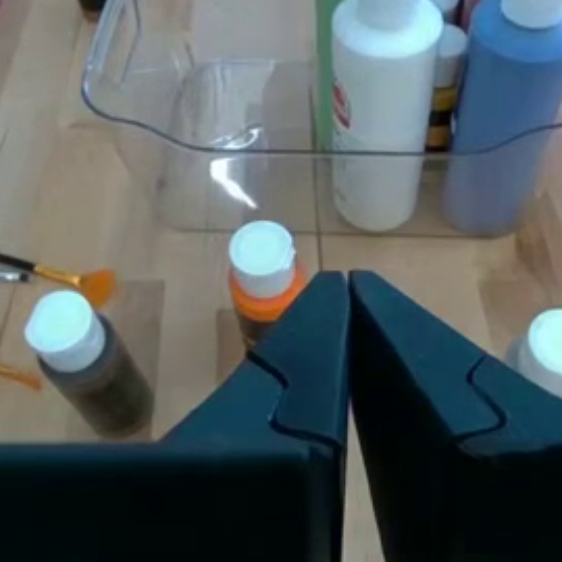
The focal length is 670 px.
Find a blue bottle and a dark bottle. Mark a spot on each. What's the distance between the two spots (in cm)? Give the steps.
Blue bottle: at (527, 28), depth ≈ 28.0 cm
Dark bottle: at (86, 363), depth ≈ 26.7 cm
Offset across the image ≈ 22.7 cm
Depth offset = 28.0 - 26.7 = 1.3 cm
Straight-line distance = √(offset across the image² + depth offset²) = √(22.7² + 1.3²) = 22.7 cm
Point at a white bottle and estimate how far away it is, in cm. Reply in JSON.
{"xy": [554, 354], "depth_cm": 24.4}
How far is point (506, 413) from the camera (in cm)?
6.2
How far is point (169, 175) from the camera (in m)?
0.373
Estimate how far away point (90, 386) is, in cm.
27.5
